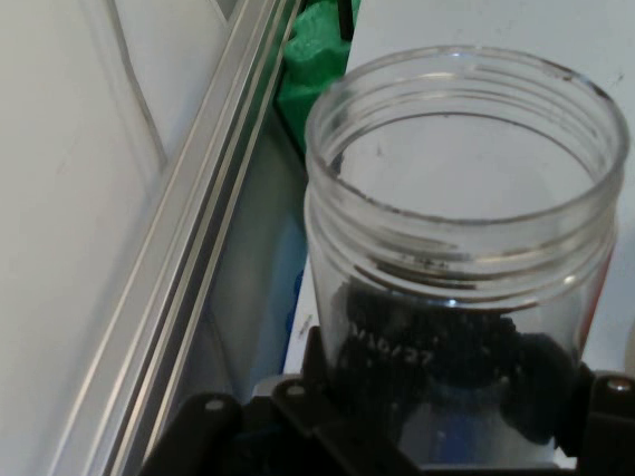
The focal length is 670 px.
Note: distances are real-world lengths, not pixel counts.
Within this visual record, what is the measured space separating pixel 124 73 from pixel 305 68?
8.81 inches

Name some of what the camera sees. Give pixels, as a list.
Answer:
- jar (461, 265)

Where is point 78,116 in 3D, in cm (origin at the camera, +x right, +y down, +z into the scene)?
(-21.3, -10.9, 60.2)

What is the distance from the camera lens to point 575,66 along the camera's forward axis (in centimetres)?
53.1

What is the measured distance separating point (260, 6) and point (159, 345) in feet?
1.568

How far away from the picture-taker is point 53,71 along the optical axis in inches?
22.77

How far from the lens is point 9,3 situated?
0.541m

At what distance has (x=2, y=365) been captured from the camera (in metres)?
0.498

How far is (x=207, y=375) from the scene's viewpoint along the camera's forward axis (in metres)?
0.730

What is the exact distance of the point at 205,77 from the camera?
789 mm

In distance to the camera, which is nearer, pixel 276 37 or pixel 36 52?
pixel 36 52

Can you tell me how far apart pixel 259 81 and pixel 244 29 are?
92mm

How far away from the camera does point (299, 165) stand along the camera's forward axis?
1029 millimetres

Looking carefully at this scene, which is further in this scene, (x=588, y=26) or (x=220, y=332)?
(x=220, y=332)

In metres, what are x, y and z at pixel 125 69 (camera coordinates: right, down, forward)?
(-0.189, -0.166, 0.666)

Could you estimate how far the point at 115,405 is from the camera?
1.610 ft

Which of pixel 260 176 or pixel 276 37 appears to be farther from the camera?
pixel 260 176

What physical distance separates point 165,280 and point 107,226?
0.327ft
